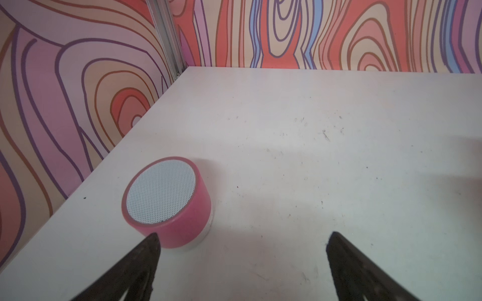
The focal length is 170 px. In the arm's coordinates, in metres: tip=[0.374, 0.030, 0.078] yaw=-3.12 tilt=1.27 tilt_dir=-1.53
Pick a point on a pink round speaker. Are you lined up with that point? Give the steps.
Pink round speaker: pixel (166, 200)
Going straight down, the gripper lands at: (244, 276)
Gap right in the picture ≈ -0.057 m
Gap up in the picture ≈ 0.036 m
Picture right, in the arm's axes = (cos(yaw), sin(yaw)) = (cos(-3.12), sin(-3.12)) = (-1.000, -0.022)
Picture up, in the arm's axes = (-sin(yaw), cos(yaw)) = (0.022, -1.000)
Move = gap right × picture right + gap up × picture up = -0.057 × (-1.000, -0.022) + 0.036 × (0.022, -1.000) = (0.058, -0.035) m
New position = tip + move = (0.374, 0.030) + (0.058, -0.035) = (0.432, -0.005) m
Distance to move = √(0.058² + (-0.035)²) = 0.068 m
Lined up (within 0.02 m)? 0.068 ≥ 0.02, so no
